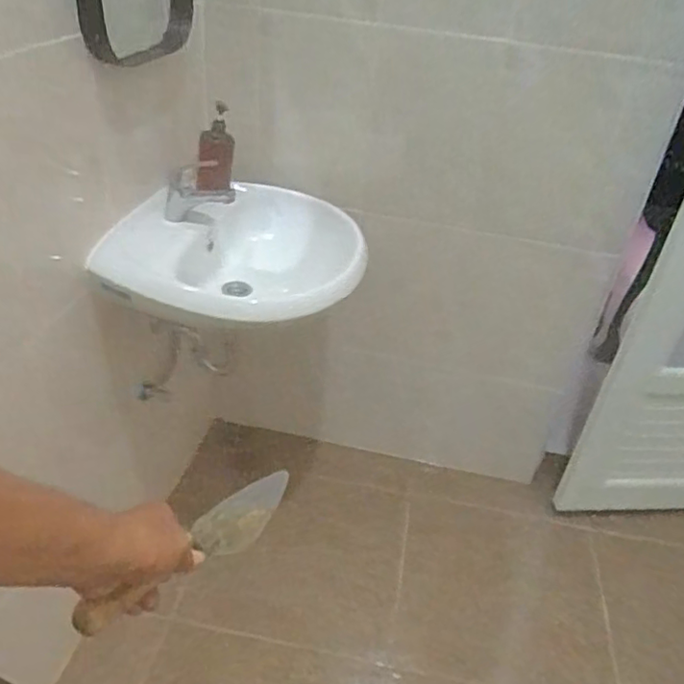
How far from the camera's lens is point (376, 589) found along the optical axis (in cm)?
150.2

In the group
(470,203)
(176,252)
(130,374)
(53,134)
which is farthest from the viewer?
(470,203)

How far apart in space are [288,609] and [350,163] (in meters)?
1.072

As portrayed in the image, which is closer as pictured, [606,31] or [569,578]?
[606,31]

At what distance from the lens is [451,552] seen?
5.323 ft

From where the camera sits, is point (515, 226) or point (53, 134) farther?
point (515, 226)

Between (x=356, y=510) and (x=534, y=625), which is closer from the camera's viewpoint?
(x=534, y=625)

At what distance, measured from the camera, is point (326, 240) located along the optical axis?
1.390 metres

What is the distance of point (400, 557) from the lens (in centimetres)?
158.7

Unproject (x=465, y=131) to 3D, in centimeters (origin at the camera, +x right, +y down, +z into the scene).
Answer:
(28.6, -48.9, 143.1)

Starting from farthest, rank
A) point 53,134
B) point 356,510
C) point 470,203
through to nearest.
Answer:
point 356,510
point 470,203
point 53,134

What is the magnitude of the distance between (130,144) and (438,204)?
722mm

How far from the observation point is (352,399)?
1.786 metres

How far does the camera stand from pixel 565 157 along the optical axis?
143.7 cm

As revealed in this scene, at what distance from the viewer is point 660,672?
1.374 meters

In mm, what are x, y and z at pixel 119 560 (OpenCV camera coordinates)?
(-172, 169, 477)

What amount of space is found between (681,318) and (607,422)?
12.74 inches

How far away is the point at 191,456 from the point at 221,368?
0.400 m

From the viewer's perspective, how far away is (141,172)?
49.87 inches

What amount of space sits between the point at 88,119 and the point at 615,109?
1090 mm

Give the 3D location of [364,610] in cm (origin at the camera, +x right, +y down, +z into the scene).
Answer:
(5.3, 63.3, 145.5)

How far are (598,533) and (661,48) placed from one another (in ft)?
3.954

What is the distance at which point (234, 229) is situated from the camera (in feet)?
4.296
